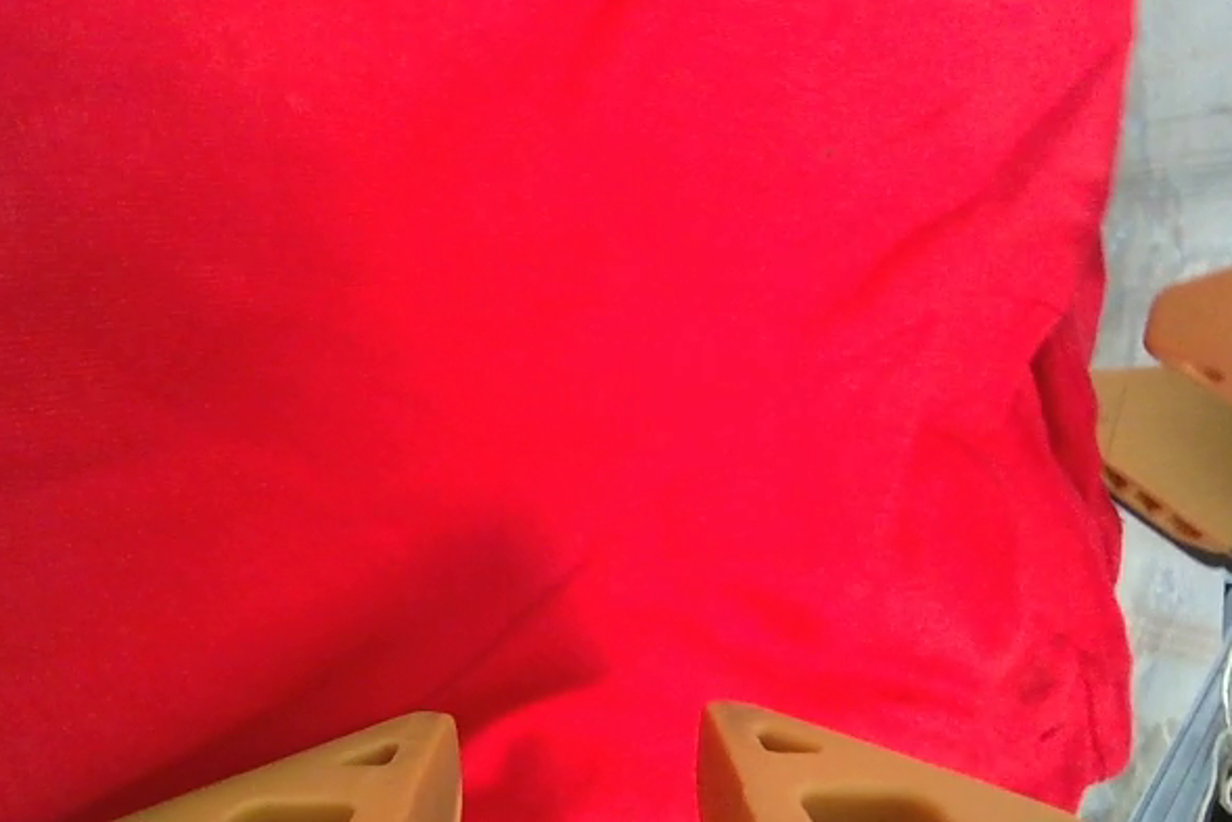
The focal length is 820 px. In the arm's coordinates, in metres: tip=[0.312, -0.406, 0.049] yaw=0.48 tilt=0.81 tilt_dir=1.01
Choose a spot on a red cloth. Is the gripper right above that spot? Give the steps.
Red cloth: at (557, 346)
Going straight down, the gripper lands at: (482, 697)
Gap right in the picture ≈ 0.010 m
Gap up in the picture ≈ 0.045 m
Picture right, in the arm's axes = (cos(yaw), sin(yaw)) = (cos(0.48), sin(0.48)) = (0.887, 0.462)
Picture up, in the arm's axes = (-sin(yaw), cos(yaw)) = (-0.462, 0.887)
Move = gap right × picture right + gap up × picture up = 0.010 × (0.887, 0.462) + 0.045 × (-0.462, 0.887) = (-0.012, 0.045) m
Target = tip + move = (0.312, -0.406) + (-0.012, 0.045) = (0.300, -0.361) m
Length of the move = √((-0.012)² + 0.045²) = 0.047 m
Lined up (within 0.02 m)? 0.047 ≥ 0.02, so no
